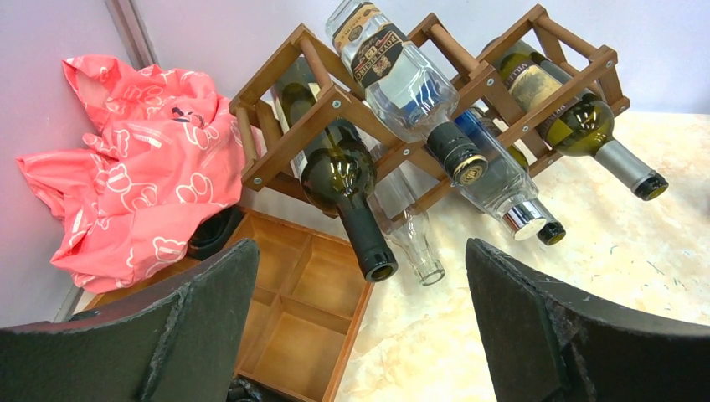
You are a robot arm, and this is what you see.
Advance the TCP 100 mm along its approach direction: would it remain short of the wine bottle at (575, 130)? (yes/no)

yes

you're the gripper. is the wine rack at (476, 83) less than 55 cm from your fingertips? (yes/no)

yes

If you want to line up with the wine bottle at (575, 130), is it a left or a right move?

right

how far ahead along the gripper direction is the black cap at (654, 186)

approximately 161 mm

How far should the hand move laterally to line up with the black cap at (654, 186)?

293 mm to the right

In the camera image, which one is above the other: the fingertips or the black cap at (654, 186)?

the black cap at (654, 186)

